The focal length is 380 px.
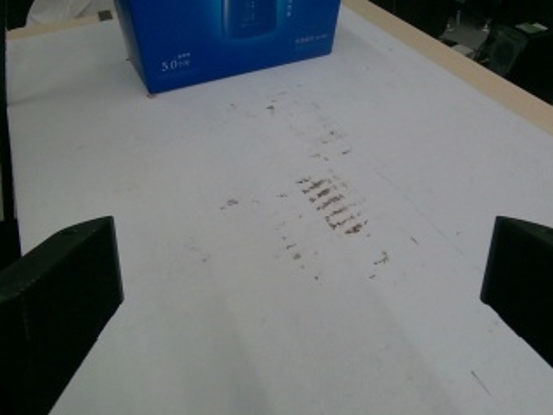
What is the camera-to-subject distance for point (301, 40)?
0.465 meters

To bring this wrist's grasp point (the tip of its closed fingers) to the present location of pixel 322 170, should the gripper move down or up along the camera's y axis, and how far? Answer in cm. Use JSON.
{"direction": "up", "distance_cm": 4.1}

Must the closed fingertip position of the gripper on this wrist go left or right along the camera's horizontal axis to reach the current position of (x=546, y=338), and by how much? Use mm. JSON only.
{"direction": "right", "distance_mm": 50}

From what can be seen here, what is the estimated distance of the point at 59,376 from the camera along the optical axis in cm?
6.7

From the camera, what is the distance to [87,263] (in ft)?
0.255

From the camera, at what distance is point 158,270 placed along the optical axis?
27.4 cm

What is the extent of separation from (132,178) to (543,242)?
0.318 metres

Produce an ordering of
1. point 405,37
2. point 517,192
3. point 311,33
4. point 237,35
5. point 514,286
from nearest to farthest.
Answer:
point 514,286 → point 517,192 → point 237,35 → point 311,33 → point 405,37

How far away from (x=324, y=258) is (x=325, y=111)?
0.193m

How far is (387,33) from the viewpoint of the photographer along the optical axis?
55.0 centimetres

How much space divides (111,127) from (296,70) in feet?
0.763

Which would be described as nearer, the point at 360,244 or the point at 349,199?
the point at 360,244

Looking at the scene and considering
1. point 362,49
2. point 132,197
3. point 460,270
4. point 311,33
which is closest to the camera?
point 460,270

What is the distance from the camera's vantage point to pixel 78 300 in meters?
0.074

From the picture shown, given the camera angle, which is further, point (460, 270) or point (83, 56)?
point (83, 56)

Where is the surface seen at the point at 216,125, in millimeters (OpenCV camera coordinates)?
(-62, -86, 391)

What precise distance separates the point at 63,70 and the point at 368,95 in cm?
37.2

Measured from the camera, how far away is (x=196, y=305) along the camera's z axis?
0.258m

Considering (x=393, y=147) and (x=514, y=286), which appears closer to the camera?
(x=514, y=286)

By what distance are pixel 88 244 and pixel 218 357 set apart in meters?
0.179

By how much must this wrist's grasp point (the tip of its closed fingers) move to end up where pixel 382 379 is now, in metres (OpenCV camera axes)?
(0.059, 0.099, 0.118)

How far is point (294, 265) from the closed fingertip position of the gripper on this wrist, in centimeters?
17.4

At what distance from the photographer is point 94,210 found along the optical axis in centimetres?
30.9

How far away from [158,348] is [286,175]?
7.13 inches

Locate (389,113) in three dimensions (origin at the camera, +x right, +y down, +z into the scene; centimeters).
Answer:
(12.5, -10.4, 41.6)

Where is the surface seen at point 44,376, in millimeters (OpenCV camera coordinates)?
(-40, 29, 63)

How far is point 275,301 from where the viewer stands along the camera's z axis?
0.859 feet
